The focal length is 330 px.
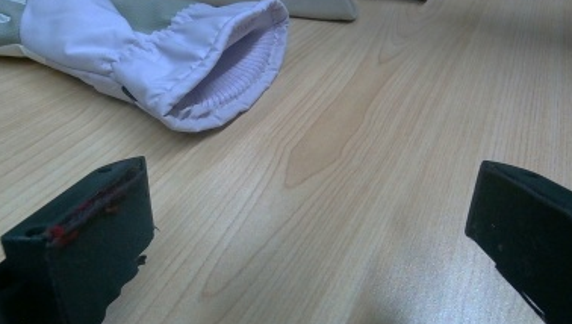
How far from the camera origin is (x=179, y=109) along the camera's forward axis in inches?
6.28

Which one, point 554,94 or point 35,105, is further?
point 554,94

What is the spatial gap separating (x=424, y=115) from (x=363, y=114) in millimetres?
35

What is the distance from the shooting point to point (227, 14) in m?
0.171

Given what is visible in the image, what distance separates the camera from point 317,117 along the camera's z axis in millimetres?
188

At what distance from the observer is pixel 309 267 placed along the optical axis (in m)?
0.127

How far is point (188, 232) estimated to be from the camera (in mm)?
134

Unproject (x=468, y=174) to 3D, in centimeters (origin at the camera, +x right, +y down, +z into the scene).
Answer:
(8.9, 0.6, 16.2)

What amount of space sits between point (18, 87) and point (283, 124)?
0.558 feet

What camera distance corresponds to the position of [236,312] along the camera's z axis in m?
0.114

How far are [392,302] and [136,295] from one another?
0.302 ft

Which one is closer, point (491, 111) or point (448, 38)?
point (491, 111)

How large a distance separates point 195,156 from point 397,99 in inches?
4.92

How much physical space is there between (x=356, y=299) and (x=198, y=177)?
8.6cm

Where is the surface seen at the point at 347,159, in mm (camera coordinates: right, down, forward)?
(31, -1, 166)

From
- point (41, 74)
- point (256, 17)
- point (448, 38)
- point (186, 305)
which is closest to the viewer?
point (186, 305)

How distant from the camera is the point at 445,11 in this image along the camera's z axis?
0.290 metres

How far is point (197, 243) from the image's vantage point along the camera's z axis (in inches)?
5.17

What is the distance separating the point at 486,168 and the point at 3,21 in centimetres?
27.4

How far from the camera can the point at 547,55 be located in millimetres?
243

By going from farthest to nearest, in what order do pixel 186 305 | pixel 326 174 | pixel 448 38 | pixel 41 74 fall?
pixel 448 38 → pixel 41 74 → pixel 326 174 → pixel 186 305

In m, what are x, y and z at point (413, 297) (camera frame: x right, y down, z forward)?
(0.046, 0.049, 0.120)
